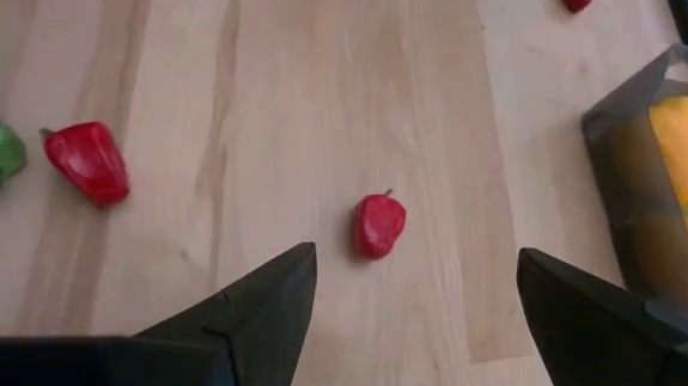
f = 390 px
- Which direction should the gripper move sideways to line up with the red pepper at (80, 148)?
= left
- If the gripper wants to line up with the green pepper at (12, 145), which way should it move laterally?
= left
